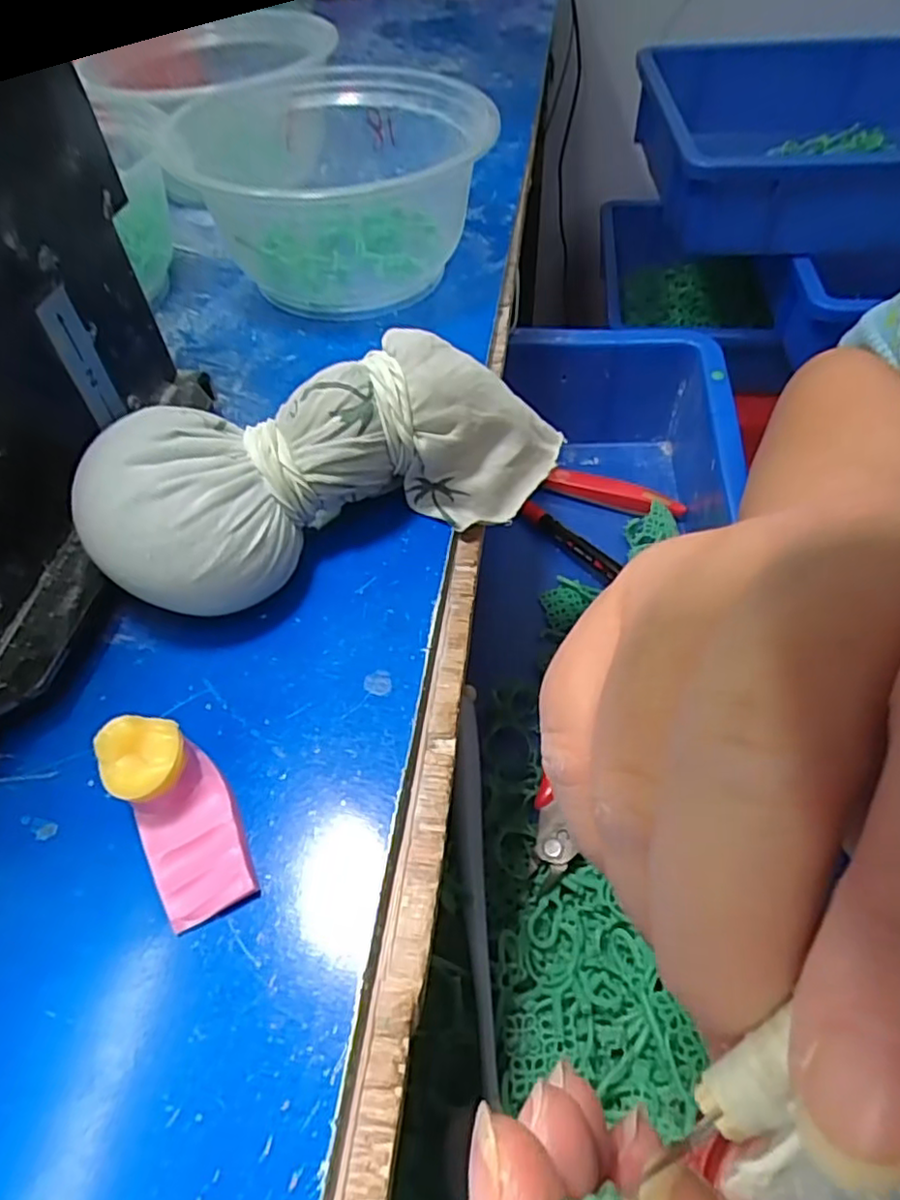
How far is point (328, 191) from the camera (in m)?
0.271
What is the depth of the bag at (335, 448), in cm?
20.2
